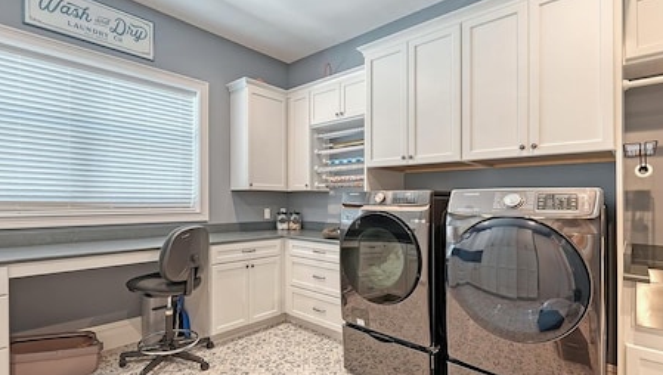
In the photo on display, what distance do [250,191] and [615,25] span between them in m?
3.11

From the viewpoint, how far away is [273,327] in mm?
3259

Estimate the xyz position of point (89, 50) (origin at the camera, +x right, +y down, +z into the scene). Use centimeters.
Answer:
(-184, -102, 283)

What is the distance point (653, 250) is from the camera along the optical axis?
6.65 ft

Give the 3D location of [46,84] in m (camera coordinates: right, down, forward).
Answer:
(-2.05, -0.72, 2.66)

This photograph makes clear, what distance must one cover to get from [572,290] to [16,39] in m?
3.58

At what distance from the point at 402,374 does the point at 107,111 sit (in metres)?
2.96

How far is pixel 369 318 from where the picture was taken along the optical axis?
7.43 ft

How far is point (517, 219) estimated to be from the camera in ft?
5.51

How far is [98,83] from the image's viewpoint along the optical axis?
2.94 metres

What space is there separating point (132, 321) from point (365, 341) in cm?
197

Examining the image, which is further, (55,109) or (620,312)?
(55,109)

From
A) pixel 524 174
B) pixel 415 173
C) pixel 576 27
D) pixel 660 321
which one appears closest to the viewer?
pixel 660 321

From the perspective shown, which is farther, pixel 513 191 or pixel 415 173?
pixel 415 173

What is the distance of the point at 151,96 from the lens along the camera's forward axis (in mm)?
3240

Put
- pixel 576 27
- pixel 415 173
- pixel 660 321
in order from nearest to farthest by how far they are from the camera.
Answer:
pixel 660 321 < pixel 576 27 < pixel 415 173

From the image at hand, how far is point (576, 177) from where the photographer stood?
232 centimetres

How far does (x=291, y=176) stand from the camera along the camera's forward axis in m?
3.86

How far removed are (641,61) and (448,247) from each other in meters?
1.36

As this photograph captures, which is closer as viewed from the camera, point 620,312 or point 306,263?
point 620,312

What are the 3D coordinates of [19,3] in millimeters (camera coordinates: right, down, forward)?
(-2095, -1220, 2534)

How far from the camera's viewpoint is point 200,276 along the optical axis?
2591mm

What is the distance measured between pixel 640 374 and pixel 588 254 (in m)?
0.64
